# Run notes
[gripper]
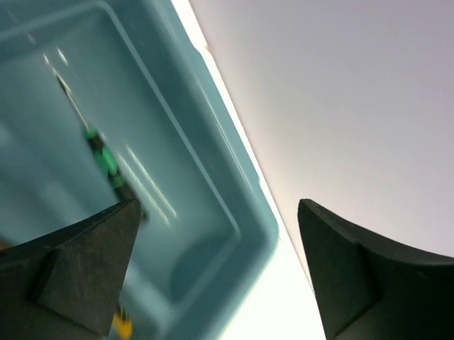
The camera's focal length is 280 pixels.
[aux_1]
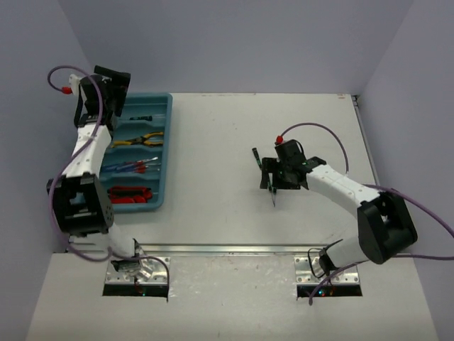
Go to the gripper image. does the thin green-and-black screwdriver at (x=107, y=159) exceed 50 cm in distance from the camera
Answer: No
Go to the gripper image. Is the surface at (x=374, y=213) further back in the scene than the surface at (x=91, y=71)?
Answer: Yes
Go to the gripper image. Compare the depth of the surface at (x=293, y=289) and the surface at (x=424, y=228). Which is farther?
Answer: The surface at (x=293, y=289) sits farther back.
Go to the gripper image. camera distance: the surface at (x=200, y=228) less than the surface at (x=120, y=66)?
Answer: No
